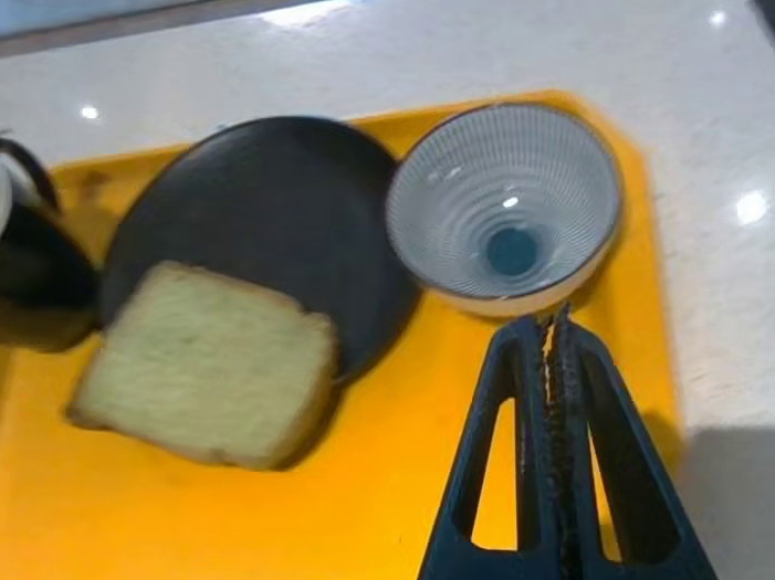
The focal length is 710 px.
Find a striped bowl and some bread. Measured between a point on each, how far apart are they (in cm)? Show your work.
Striped bowl: pixel (503, 193), depth ≈ 37.0 cm
Bread: pixel (209, 378), depth ≈ 36.4 cm
Gap across the image ≈ 17.9 cm
Depth gap = 37.0 - 36.4 = 0.6 cm
Total distance = √(gap across the image² + depth gap²) = √(17.9² + 0.6²) = 17.9 cm
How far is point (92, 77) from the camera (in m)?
0.501
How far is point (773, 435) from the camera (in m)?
0.335
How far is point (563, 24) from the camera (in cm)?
44.1
